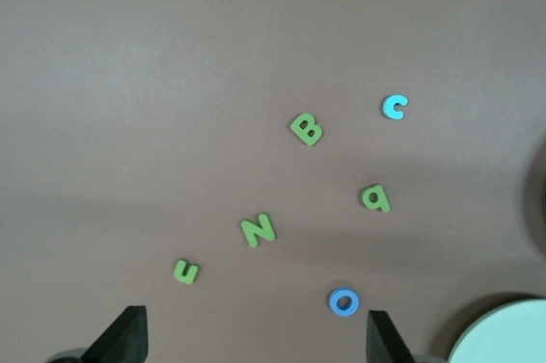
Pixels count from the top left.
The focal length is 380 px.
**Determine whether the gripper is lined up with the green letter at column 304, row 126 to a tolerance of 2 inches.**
no

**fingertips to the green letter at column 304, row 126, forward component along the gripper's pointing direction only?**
9.6 inches

